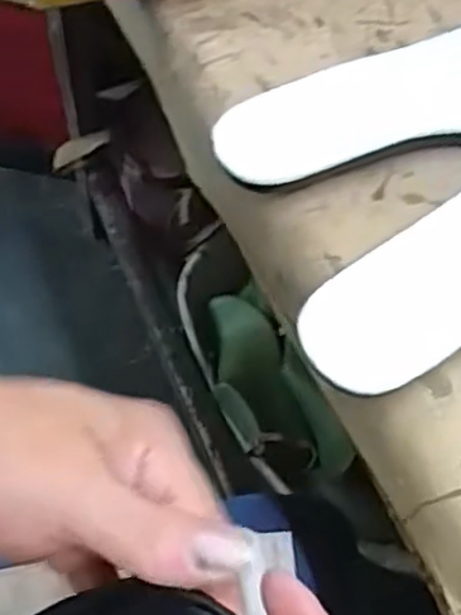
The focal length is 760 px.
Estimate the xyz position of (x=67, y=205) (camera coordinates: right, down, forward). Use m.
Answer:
(-0.272, -0.169, 1.291)

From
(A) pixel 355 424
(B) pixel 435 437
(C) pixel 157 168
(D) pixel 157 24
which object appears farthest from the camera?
(C) pixel 157 168

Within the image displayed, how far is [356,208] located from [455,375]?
0.105 m

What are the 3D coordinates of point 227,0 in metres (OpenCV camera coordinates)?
(-0.001, -0.186, 0.478)

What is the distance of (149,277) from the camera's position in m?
1.019

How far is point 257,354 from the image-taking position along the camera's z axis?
949mm

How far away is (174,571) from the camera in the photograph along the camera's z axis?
0.222 metres

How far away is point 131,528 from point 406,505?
0.171 metres

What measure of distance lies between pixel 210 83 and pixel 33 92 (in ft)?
2.588

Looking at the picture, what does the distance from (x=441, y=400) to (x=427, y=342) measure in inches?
1.09

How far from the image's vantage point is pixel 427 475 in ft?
1.104

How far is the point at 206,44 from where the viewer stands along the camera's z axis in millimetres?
458

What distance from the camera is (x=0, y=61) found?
3.692 ft

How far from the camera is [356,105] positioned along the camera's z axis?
1.341 feet

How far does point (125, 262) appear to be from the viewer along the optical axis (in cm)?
102.8

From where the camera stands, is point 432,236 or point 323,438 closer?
point 432,236

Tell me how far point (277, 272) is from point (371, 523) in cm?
54.0

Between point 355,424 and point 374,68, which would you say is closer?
point 355,424

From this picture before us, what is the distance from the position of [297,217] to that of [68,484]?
224 millimetres

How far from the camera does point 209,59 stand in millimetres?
454

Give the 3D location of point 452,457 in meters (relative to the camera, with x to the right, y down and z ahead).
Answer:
(0.099, 0.067, 0.332)

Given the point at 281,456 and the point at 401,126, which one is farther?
the point at 281,456

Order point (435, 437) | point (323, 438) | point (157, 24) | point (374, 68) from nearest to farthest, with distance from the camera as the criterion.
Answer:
point (435, 437)
point (374, 68)
point (157, 24)
point (323, 438)
